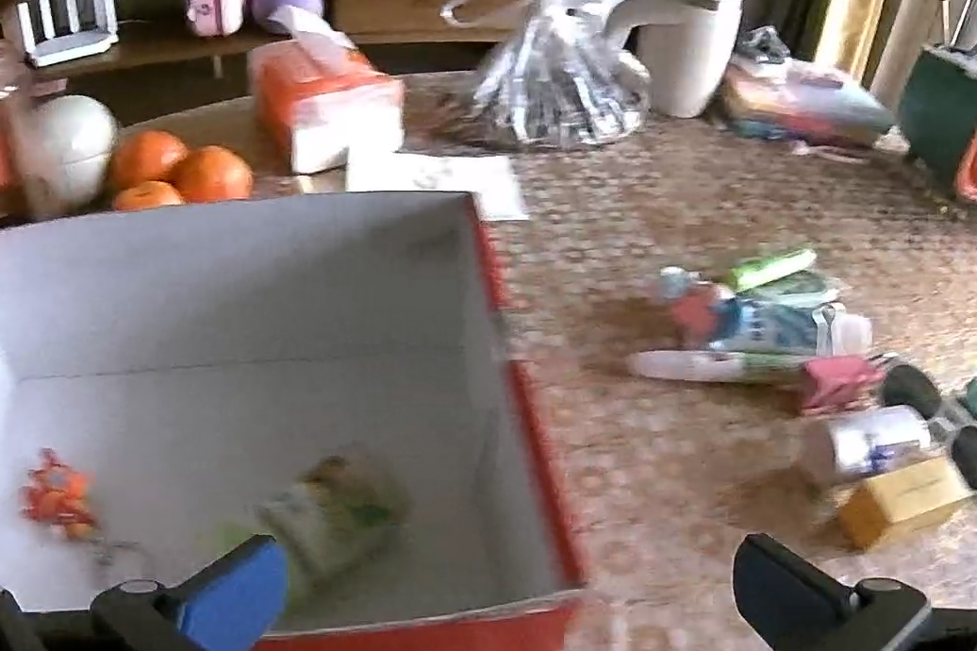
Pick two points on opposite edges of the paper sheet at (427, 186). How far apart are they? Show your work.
True size ≈ 13.3 cm
Edges: (346, 185), (519, 188)
Apparent size = √((519 - 346)² + (188 - 185)²) = 173 px
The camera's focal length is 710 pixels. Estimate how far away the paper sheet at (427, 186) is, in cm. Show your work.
Distance from the camera = focal length · true size / apparent size = 710 · 13.3 / 173 = 54.6 cm
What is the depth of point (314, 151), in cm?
50.9
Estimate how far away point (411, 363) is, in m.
0.394
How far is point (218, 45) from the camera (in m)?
1.465
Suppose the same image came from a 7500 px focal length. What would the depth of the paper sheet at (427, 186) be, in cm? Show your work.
Distance from the camera = focal length · true size / apparent size = 7500 · 13.3 / 173 = 576.6 cm
